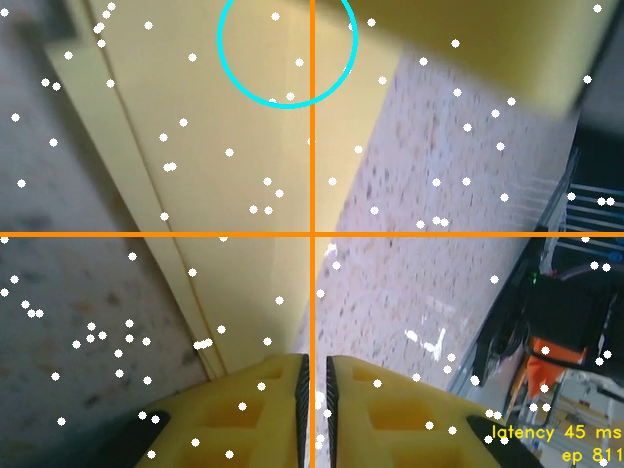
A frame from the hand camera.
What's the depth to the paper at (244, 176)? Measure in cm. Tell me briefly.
6.9 cm from the camera.

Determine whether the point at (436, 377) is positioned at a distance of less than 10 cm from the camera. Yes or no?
no

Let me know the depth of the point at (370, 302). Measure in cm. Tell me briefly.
Depth: 12.6 cm.

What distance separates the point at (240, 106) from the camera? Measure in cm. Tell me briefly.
6.4 cm, roughly.

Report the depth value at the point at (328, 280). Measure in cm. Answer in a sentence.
The depth is 10.2 cm.

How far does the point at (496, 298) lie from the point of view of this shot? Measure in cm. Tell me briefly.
Around 33.2 cm.

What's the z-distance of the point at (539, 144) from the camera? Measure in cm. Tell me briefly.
29.9 cm, roughly.

